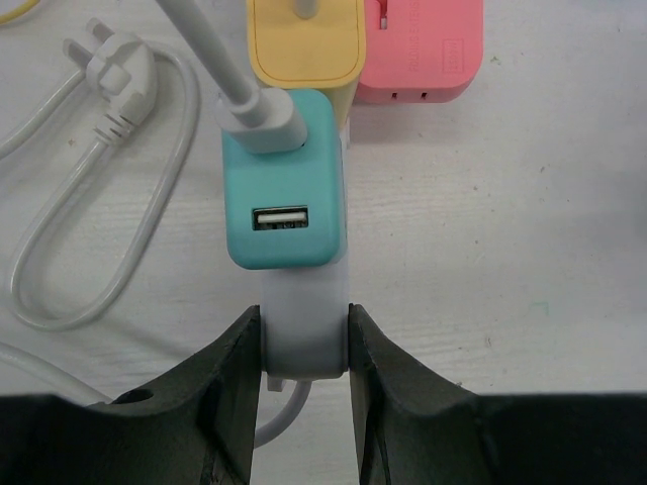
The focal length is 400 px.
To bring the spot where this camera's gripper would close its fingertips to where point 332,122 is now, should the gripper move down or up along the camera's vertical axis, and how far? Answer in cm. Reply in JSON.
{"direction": "up", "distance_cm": 5.7}

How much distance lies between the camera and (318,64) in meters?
0.112

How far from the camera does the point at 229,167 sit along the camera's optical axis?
10.0 centimetres

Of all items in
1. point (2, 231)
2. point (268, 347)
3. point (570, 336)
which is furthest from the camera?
point (570, 336)

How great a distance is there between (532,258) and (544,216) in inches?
1.01

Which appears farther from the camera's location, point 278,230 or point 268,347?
point 268,347

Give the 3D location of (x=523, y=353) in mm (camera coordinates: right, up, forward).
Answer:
(110, -61, 224)

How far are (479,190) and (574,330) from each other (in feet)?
0.329

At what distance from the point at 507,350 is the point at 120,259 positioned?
0.214 m

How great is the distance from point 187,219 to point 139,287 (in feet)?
0.136

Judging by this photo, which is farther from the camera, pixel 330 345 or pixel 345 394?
pixel 345 394

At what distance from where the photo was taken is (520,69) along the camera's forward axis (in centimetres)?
23.0

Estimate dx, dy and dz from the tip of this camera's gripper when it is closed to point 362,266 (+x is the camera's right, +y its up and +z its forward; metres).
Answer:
(0.026, 0.013, 0.064)

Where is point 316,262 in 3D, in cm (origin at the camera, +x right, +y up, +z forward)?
(-0.3, -0.4, 10.3)

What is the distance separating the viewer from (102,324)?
0.194 metres

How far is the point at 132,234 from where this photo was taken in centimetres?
19.7

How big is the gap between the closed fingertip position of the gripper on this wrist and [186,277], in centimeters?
8.3

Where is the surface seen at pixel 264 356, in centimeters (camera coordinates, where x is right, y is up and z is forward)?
(-2.2, -3.6, 12.9)

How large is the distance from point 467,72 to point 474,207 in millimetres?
85

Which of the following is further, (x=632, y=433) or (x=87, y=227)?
(x=87, y=227)

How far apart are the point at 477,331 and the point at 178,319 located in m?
0.161

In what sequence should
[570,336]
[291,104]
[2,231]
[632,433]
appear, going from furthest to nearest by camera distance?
1. [570,336]
2. [2,231]
3. [291,104]
4. [632,433]

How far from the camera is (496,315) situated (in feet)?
0.729

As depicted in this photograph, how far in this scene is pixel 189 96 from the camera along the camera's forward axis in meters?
0.203

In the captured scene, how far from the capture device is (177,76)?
0.204 metres

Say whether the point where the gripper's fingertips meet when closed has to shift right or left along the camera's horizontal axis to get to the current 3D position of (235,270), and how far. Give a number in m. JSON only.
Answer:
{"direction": "left", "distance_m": 0.041}

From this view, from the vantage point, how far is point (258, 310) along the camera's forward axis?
0.139 metres
